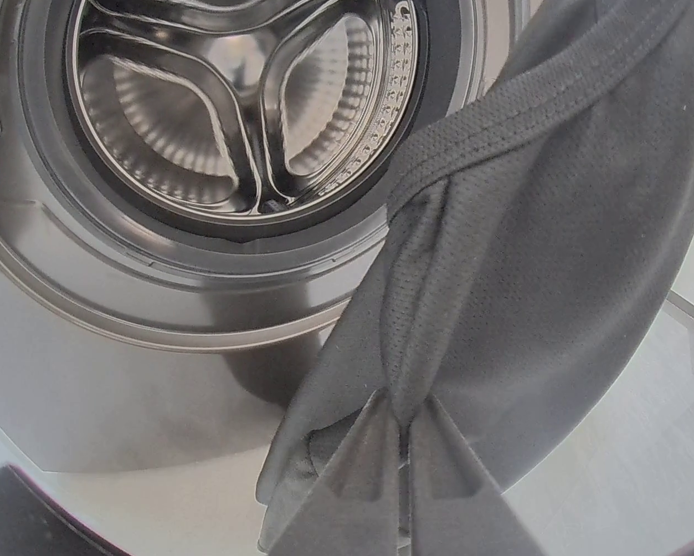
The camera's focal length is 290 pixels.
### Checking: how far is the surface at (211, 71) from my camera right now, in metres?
In camera coordinates, the surface at (211, 71) has a depth of 0.333 m.

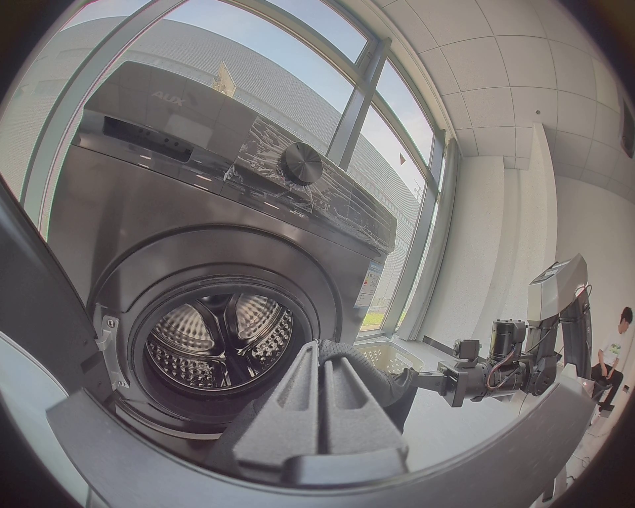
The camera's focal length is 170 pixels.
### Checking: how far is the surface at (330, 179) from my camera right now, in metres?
In camera coordinates, the surface at (330, 179) has a depth of 0.268 m.

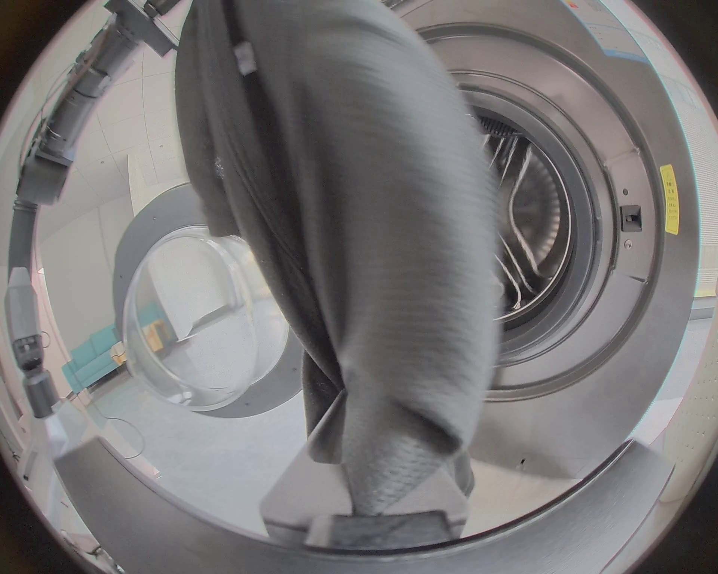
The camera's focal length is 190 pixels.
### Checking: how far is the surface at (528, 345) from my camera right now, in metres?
In camera coordinates, the surface at (528, 345) has a depth of 0.172 m.

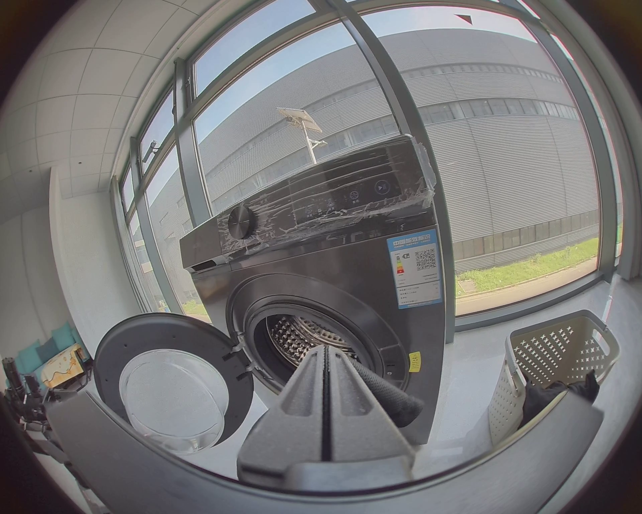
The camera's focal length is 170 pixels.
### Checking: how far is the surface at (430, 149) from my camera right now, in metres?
In camera coordinates, the surface at (430, 149) has a depth of 0.573 m.

